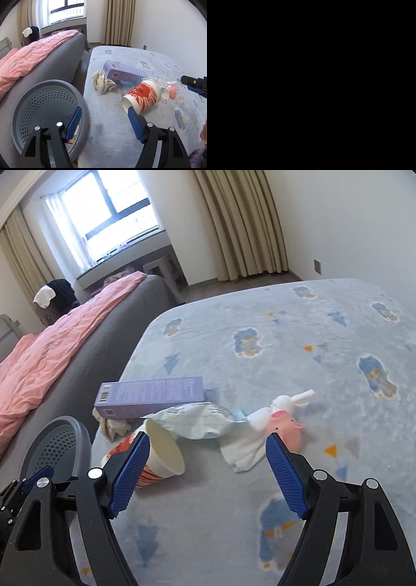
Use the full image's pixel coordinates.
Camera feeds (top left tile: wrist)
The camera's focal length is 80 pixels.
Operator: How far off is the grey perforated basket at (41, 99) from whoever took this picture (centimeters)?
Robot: approximately 24.9 cm
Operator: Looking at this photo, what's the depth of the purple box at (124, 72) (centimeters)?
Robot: approximately 20.4 cm
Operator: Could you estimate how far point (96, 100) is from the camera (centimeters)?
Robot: approximately 21.0 cm
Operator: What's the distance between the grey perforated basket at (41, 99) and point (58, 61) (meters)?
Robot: approximately 0.268 m
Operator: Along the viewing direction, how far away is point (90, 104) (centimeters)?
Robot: approximately 20.1 cm
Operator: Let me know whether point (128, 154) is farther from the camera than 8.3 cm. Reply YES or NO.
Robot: YES
